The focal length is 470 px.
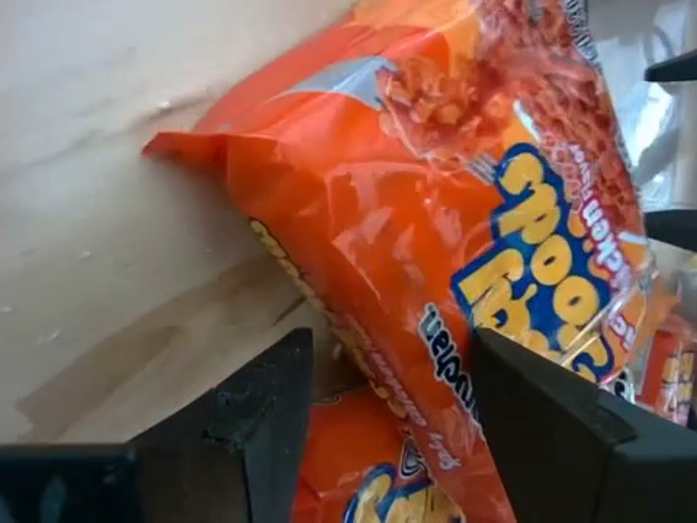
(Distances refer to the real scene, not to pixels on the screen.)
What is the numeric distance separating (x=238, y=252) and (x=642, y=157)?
27.8 cm

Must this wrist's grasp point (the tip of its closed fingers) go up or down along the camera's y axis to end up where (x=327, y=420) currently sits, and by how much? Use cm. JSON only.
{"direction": "down", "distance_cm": 2.1}

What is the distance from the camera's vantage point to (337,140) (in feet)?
0.273

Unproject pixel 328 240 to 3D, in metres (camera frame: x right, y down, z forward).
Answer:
(-0.003, -0.004, 0.083)

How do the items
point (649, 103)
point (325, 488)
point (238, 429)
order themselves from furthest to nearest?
1. point (649, 103)
2. point (325, 488)
3. point (238, 429)

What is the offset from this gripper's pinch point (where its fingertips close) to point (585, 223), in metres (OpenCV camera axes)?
(0.051, -0.030, 0.011)

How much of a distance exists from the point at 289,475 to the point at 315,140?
59 mm

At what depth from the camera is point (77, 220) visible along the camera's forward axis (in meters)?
0.082

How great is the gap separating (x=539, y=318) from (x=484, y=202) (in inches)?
1.37

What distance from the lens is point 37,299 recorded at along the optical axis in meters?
0.080

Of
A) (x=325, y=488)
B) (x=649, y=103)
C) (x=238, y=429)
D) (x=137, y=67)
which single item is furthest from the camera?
(x=649, y=103)

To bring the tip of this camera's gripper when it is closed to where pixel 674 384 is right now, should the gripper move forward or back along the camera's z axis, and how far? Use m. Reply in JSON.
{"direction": "forward", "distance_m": 0.216}

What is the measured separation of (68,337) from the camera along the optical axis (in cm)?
8.5

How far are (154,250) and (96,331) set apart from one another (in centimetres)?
1.8

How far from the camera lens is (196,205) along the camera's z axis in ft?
0.316

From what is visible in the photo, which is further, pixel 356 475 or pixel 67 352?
pixel 356 475

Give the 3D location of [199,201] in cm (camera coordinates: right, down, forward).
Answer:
(-3.1, -1.2, 9.7)

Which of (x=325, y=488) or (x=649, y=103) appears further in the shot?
(x=649, y=103)

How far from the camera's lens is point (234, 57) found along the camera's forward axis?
9.5cm

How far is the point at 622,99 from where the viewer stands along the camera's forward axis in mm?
241

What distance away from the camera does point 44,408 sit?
0.084 metres

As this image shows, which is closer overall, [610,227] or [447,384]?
[447,384]

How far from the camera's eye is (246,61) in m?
0.097

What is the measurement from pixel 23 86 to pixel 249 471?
6.7 centimetres

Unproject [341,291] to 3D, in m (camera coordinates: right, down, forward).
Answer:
(-0.001, 0.006, 0.088)

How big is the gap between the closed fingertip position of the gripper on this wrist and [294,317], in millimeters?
27

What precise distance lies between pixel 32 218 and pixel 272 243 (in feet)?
0.130
